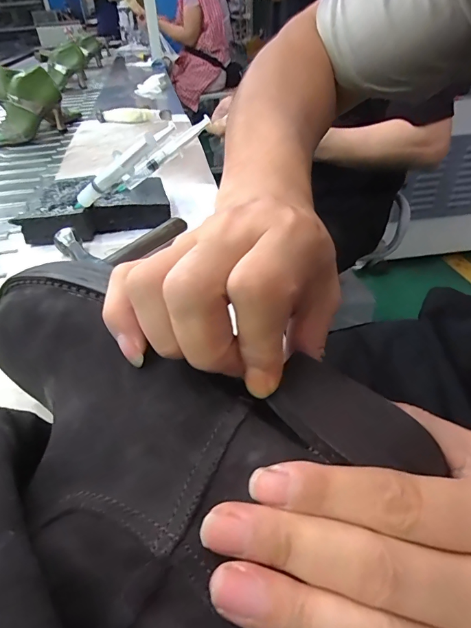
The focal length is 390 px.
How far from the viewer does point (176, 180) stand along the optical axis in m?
0.598

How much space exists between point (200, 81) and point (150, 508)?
261.5 cm

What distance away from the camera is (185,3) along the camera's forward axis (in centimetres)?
210.0

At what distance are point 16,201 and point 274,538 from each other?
769 mm

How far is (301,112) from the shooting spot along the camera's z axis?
29.2cm

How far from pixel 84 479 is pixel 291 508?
8.0 centimetres

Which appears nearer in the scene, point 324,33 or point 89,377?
point 89,377

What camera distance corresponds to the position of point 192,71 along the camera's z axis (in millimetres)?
2270

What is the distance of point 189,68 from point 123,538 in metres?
2.597

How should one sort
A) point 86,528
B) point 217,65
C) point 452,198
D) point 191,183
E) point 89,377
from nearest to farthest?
point 86,528, point 89,377, point 191,183, point 452,198, point 217,65

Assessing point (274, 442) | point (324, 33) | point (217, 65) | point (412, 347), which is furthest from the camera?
point (217, 65)

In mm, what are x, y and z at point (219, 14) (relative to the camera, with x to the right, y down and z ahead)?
(-87, -1592, 2085)

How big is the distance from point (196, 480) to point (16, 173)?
88.5cm

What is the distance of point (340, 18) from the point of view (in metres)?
0.312

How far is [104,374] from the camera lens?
0.179 m

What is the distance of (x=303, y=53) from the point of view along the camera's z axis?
323 millimetres

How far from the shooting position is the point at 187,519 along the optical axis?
0.137 m

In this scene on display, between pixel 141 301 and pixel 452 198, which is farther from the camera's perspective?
pixel 452 198

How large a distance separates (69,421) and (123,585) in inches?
2.98

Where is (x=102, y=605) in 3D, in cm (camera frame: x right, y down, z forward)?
(-4.0, 8.8, 11.8)

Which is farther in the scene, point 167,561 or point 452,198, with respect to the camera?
point 452,198

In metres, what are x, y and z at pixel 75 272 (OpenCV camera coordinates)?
(-0.087, -0.022, 0.212)

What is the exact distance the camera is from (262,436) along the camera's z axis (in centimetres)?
15.8
